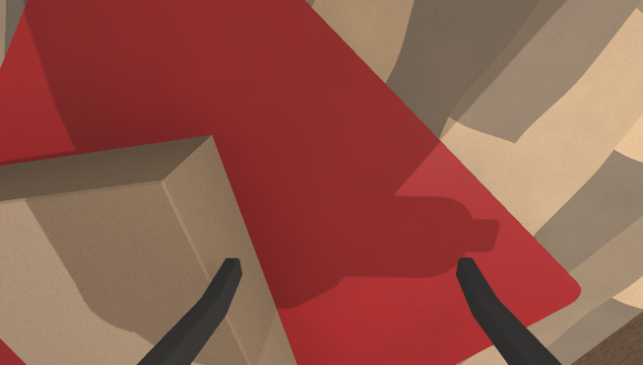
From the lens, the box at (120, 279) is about 5.3 inches away.
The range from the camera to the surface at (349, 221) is 6.3 inches.
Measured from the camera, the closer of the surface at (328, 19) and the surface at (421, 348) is the surface at (328, 19).
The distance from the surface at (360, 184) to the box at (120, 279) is 3.9 inches.
